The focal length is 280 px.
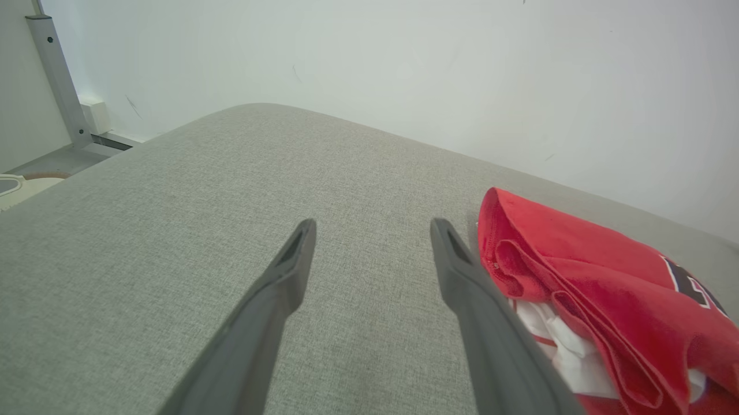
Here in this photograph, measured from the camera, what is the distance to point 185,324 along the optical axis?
0.164 m

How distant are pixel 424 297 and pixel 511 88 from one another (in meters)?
0.538

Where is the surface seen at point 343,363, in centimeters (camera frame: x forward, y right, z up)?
(16.6, -1.7, -8.6)

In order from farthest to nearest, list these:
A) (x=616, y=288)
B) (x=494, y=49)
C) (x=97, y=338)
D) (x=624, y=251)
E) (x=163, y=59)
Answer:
(x=163, y=59) > (x=494, y=49) > (x=624, y=251) > (x=616, y=288) > (x=97, y=338)

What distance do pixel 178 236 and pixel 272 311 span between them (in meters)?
0.182

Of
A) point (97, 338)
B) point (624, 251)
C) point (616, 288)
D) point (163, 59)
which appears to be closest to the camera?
point (97, 338)

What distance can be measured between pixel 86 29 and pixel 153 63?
19.1 cm

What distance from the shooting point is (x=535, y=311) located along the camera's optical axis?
0.187 meters

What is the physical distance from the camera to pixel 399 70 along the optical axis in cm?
57.5

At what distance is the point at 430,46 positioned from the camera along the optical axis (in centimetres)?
54.4

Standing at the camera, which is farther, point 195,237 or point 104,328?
point 195,237

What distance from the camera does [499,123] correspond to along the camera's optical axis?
1.951ft

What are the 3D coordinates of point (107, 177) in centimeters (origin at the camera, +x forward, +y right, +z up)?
(25.1, -24.9, 4.1)

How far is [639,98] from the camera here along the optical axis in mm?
522

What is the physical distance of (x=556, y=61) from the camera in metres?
0.518

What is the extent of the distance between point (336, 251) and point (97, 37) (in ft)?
2.949

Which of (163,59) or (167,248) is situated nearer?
(167,248)

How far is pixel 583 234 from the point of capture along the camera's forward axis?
238 millimetres

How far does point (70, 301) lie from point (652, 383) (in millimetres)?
342

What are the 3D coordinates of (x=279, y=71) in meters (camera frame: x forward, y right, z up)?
(0.612, -0.205, 0.335)

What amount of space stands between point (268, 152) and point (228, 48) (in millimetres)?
461

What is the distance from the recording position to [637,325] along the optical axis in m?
0.166
